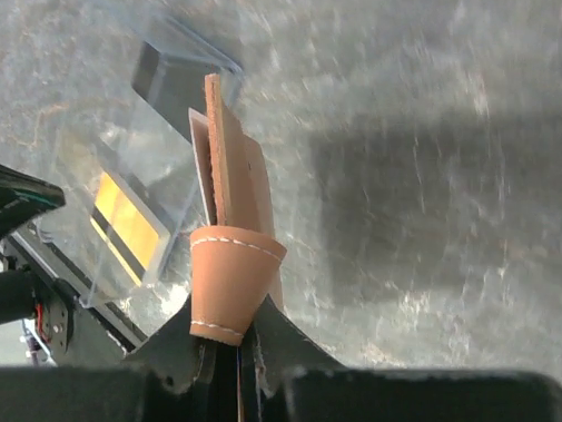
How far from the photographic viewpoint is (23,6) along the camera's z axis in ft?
1.67

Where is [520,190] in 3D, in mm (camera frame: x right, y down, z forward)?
(98, -8, 208)

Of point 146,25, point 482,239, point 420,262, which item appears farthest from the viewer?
point 146,25

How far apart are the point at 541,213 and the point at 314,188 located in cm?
11.4

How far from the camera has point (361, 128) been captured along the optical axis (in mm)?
253

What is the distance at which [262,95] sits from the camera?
295mm

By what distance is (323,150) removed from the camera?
0.27 metres

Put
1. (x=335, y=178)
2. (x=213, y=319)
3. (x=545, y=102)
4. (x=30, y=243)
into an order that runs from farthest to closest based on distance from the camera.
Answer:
1. (x=30, y=243)
2. (x=335, y=178)
3. (x=545, y=102)
4. (x=213, y=319)

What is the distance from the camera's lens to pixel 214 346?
0.09 m

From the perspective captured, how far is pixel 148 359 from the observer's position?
78 millimetres

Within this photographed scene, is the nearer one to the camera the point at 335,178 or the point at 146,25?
the point at 335,178

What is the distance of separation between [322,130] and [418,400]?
0.798 ft

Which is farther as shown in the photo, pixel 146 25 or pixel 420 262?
pixel 146 25

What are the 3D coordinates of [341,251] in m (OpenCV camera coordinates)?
(0.033, 0.022, 0.270)

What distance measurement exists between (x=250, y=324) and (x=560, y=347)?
0.17 meters

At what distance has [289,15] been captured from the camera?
274mm

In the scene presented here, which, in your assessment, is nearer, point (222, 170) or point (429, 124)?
point (222, 170)

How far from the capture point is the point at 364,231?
0.26 meters

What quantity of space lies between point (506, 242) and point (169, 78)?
9.92 inches

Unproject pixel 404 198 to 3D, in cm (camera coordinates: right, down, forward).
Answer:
(6.0, -0.6, 24.2)

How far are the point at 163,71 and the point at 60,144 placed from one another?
20.1cm

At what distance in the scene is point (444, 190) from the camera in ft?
0.75

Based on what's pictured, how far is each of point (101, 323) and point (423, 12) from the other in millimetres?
406
